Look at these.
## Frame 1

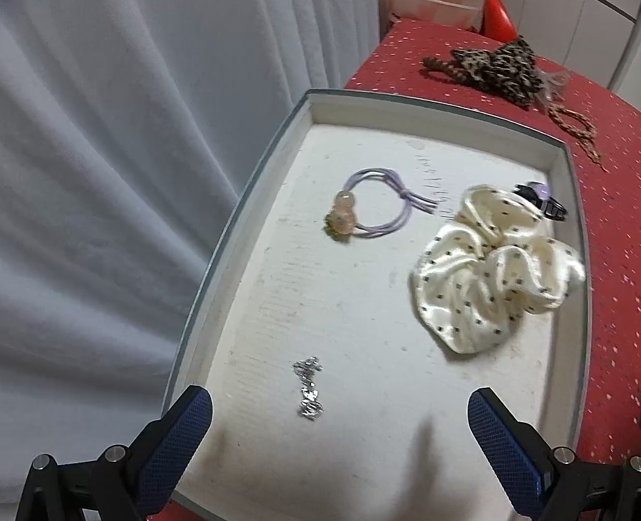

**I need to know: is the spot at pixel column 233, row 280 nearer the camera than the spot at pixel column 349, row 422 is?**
No.

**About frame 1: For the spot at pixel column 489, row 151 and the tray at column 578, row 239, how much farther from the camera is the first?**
0.064 m.

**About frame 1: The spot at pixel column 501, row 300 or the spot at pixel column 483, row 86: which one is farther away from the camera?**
The spot at pixel column 483, row 86.

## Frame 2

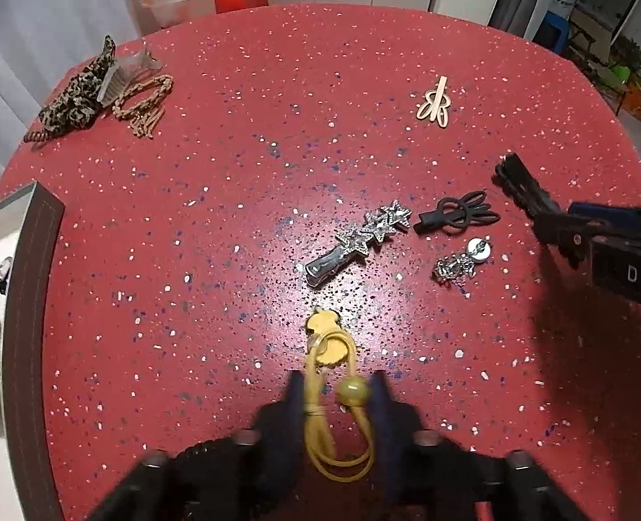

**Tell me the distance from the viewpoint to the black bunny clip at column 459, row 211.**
0.149 m.

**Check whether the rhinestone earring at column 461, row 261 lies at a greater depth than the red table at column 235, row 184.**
No.

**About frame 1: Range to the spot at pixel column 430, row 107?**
0.195 m.

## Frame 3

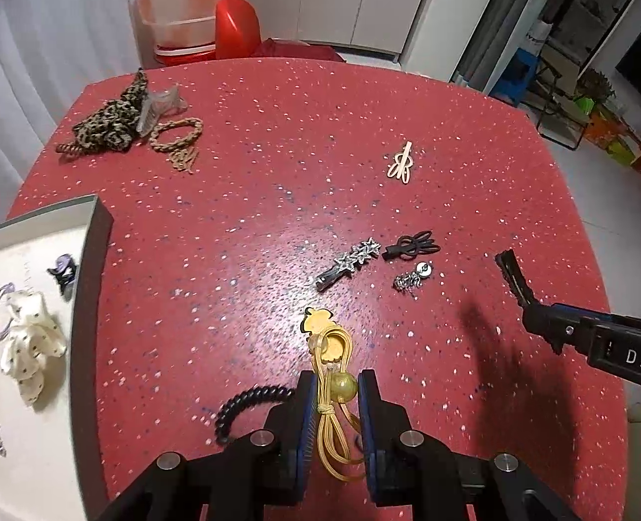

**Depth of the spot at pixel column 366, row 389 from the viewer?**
0.096 m.

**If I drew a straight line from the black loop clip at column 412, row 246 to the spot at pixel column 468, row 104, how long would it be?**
0.302 m.

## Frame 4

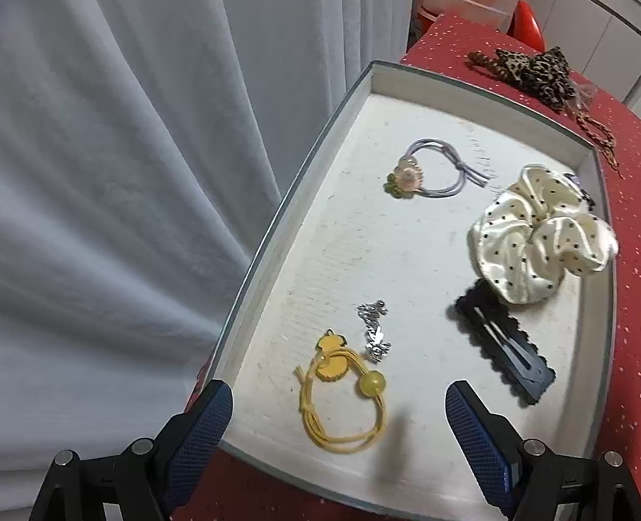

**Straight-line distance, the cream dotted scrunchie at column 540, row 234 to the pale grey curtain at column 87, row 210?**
0.382 m.

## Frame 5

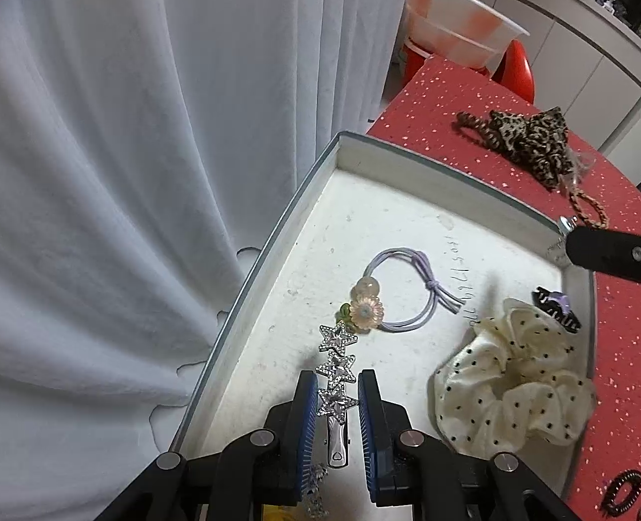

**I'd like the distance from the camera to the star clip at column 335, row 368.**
0.138 m.

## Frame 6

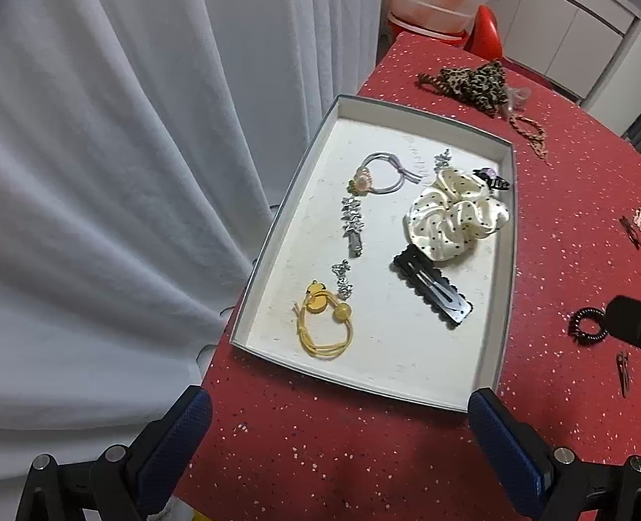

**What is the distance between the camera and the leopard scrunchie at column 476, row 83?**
0.329 m.

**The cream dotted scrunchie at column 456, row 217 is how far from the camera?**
0.232 m.

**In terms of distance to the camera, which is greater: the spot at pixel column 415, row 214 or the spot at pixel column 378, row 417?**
The spot at pixel column 415, row 214.

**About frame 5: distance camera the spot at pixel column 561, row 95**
1.034 m.

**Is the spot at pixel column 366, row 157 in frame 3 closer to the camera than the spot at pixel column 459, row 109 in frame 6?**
Yes.

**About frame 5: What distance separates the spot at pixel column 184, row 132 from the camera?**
0.270 m.

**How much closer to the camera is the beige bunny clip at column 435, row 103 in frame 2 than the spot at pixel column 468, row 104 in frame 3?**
0.194 m.

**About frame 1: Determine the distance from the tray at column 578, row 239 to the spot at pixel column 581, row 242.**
0.004 m.

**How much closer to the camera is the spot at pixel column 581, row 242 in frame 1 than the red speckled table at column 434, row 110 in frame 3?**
0.217 m.

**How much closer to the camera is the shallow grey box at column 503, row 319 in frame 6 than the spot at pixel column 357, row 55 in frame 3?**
1.230 m.

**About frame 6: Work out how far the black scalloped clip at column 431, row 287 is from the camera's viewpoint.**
0.246 m.

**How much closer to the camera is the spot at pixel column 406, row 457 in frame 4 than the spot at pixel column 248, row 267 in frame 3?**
0.092 m.

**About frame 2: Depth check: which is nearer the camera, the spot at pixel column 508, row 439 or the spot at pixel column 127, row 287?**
The spot at pixel column 508, row 439.

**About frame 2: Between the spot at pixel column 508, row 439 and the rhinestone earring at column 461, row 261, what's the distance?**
0.091 m.

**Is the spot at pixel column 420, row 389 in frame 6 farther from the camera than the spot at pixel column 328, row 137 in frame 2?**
Yes.

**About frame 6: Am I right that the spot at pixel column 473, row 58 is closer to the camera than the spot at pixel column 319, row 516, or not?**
No.

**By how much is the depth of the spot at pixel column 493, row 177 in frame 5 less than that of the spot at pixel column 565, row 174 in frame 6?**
0.071 m.

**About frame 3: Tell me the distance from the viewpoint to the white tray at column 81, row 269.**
0.174 m.

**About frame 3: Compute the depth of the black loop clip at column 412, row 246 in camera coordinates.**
0.242 m.

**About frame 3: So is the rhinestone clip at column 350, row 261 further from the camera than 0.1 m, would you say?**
Yes.

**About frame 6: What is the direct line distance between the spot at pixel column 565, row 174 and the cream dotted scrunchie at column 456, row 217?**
0.240 m.

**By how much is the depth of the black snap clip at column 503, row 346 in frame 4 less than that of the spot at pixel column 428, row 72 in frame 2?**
0.065 m.

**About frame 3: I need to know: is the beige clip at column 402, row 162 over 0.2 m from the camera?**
Yes.

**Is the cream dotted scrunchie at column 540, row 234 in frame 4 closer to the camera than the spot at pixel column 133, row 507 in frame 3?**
No.

